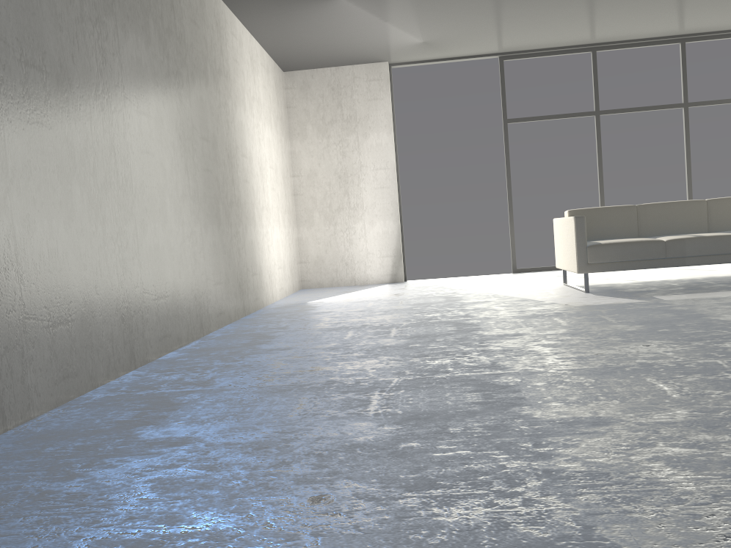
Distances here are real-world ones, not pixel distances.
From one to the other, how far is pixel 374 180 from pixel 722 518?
644cm

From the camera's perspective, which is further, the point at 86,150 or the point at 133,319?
the point at 133,319

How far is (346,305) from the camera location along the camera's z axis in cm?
540

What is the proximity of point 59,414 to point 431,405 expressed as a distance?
1.36 meters

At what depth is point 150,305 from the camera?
11.1 ft

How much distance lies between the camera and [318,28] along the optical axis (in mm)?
5986

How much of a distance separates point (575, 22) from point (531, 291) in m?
2.90

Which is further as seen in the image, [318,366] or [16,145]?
[318,366]

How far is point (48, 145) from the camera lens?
2549mm

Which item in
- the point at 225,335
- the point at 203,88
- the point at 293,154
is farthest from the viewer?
the point at 293,154

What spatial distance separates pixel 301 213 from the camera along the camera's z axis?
7522 millimetres

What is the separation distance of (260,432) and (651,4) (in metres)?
5.84

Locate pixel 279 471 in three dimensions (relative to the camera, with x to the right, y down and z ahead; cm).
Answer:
(-21, 49, 161)

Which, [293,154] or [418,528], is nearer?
[418,528]

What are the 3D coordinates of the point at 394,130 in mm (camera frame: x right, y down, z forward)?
(333, -1653, 7480)

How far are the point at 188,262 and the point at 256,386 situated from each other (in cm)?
165

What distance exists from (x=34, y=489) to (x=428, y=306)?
3544 millimetres

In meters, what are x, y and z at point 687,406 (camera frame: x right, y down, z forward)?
(0.94, 0.38, 1.89)

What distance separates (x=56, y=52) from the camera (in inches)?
105

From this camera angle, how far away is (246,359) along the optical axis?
321cm

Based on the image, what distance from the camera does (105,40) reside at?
310 centimetres

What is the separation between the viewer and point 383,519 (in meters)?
1.29

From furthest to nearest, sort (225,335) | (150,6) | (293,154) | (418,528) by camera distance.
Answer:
(293,154)
(225,335)
(150,6)
(418,528)
